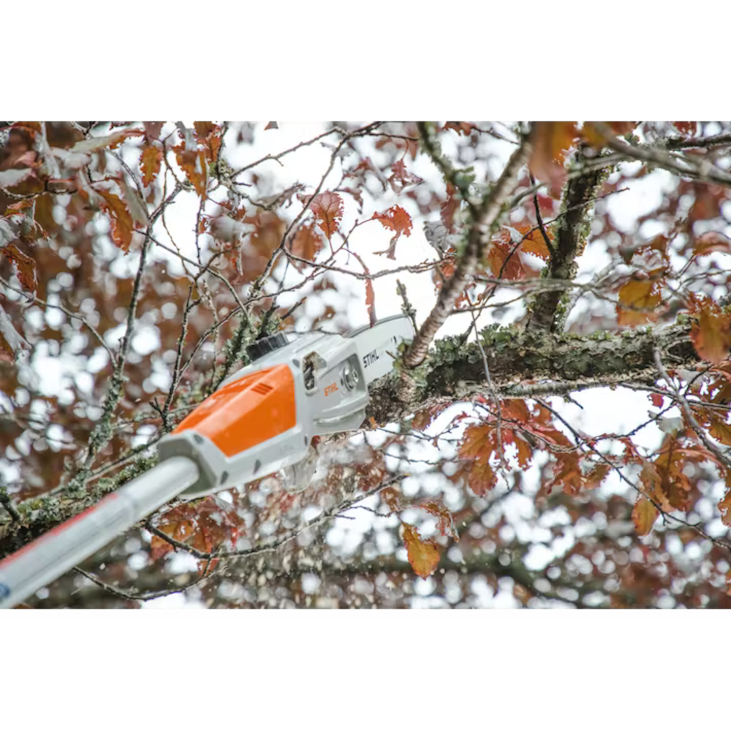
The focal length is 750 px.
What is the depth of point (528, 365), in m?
1.07
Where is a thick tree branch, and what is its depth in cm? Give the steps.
Location: (531, 366)
Edge pixels: (373, 389), (691, 346)
Span in the image = √((691 - 373)² + (389 - 346)²) = 321 px
True span ≈ 45.9 cm
Depth = focal length × true span / span in the image = 750 × 45.9 / 321 = 107.2 cm
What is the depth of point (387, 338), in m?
1.16
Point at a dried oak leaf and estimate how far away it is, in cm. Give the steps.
Location: (552, 151)
Edge pixels: (551, 194), (557, 121)
Span in the image = √((557 - 551)² + (194 - 121)²) = 73 px
True span ≈ 6.3 cm
Depth = focal length × true span / span in the image = 750 × 6.3 / 73 = 64.7 cm
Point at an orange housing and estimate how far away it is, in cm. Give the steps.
Location: (247, 410)
Edge pixels: (174, 433), (294, 388)
Span in the image = √((294 - 174)² + (433 - 388)²) = 128 px
True span ≈ 14.6 cm
Depth = focal length × true span / span in the image = 750 × 14.6 / 128 = 85.5 cm
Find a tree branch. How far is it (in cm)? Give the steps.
Location: (471, 251)
Edge pixels: (414, 367), (524, 139)
Span in the image = √((524 - 414)² + (367 - 139)²) = 253 px
True span ≈ 25.5 cm
Depth = focal length × true span / span in the image = 750 × 25.5 / 253 = 75.6 cm
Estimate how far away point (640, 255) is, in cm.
98.7
